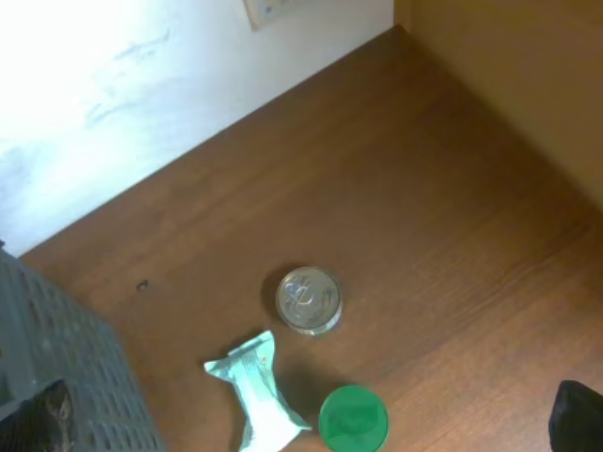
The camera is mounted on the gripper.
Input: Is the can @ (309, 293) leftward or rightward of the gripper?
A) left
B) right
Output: A) left
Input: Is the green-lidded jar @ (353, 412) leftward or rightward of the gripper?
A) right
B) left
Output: A) right
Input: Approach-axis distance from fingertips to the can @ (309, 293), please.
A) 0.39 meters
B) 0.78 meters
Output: A) 0.39 meters
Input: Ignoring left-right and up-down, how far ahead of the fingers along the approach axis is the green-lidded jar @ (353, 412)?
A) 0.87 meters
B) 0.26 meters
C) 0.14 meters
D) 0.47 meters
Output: B) 0.26 meters
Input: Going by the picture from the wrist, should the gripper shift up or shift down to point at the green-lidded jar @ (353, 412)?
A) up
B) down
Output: B) down
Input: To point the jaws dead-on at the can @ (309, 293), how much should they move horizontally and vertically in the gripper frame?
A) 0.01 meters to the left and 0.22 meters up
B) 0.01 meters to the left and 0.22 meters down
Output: B) 0.01 meters to the left and 0.22 meters down
